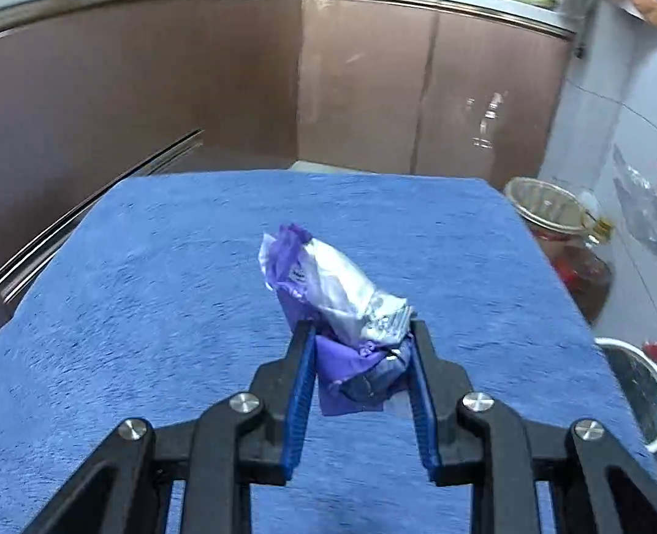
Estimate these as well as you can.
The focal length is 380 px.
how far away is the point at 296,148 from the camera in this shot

54.6 in.

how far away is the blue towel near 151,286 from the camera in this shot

13.6 in.

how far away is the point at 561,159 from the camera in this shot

37.6 in.

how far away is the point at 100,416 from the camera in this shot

9.3 in.

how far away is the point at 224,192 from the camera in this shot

19.0 in.

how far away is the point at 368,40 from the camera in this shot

42.1 in.

